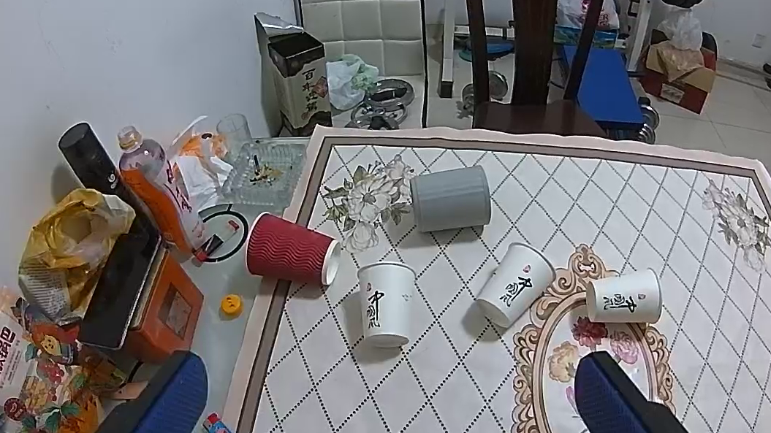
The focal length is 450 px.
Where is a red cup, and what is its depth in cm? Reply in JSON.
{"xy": [280, 250], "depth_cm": 56.6}
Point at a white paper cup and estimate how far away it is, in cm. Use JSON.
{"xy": [524, 273], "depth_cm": 52.3}
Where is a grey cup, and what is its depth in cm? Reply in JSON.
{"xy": [451, 197], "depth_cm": 59.5}
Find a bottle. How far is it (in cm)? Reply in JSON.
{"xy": [147, 171], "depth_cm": 52.9}
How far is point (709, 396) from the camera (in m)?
0.446
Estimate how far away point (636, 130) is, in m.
1.627
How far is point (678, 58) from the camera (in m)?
1.783
